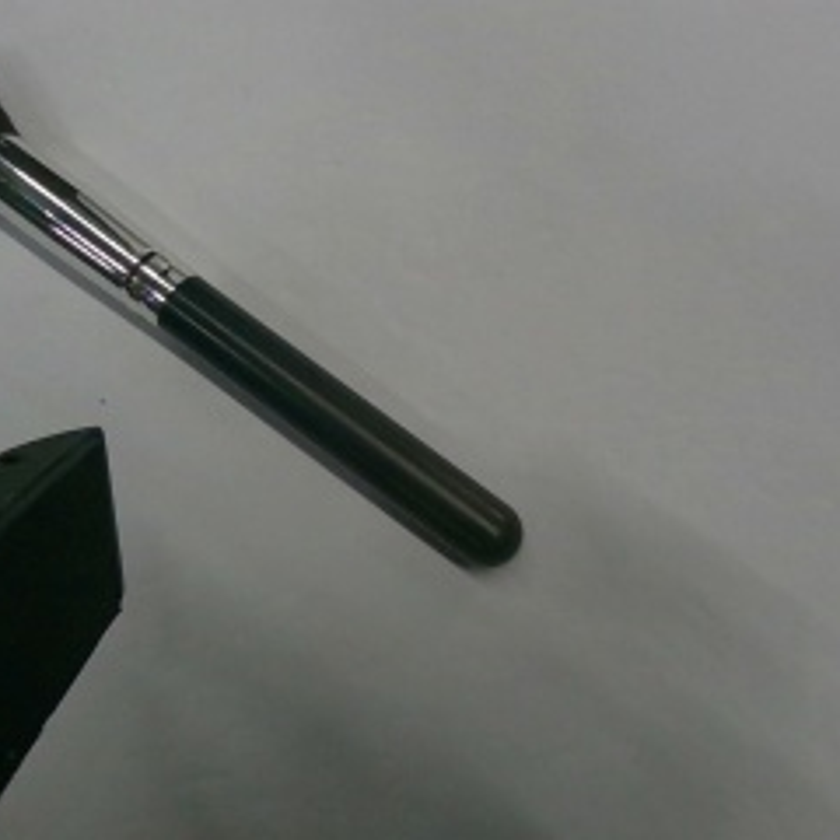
> From the camera's angle, does the black handle head right if it's pushed at the silver ferrule?
No.
> If a wiper moved leftward across the whole photo, which would it pass later, the silver ferrule or the black handle?
The silver ferrule.
> Printing this photo line by line beginning at the top, would the silver ferrule start printing later than the black handle?
No.
